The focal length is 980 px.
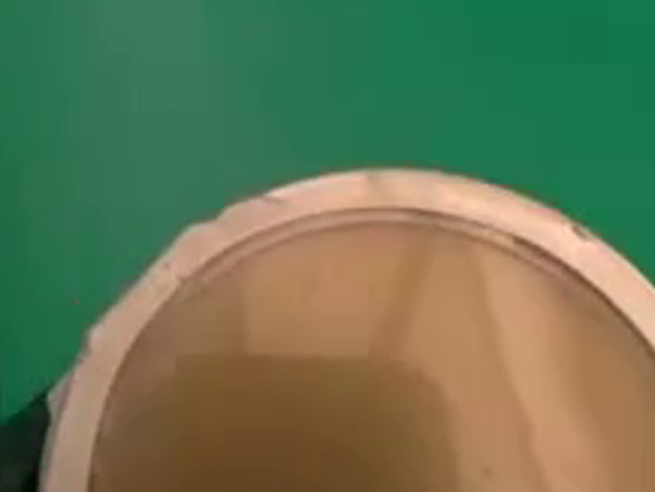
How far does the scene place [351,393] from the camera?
0.08 m

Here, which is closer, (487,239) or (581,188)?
(487,239)

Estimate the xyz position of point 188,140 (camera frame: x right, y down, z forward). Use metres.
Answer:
(-0.030, -0.023, 0.208)

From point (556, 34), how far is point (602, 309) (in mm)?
159

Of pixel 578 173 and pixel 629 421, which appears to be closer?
pixel 629 421

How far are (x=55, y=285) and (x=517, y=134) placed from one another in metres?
0.11

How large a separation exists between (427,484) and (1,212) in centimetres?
14.3

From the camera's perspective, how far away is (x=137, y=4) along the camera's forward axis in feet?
0.70

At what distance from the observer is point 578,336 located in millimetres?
81

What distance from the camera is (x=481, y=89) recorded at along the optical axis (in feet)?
0.73

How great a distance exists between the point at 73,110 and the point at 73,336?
0.160 feet

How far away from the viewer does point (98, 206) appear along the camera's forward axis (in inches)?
7.93

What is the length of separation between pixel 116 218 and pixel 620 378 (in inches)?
5.49

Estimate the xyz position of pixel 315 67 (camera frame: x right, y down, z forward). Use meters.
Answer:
(-0.003, -0.039, 0.217)

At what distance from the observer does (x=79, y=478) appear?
76mm

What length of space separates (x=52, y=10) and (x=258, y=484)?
0.524 feet

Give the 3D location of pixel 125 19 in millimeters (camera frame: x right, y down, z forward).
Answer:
(-45, -50, 213)

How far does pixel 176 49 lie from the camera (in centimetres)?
21.3

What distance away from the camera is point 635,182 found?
22.2 cm

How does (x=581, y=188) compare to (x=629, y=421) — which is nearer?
(x=629, y=421)

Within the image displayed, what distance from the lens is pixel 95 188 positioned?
0.664 feet
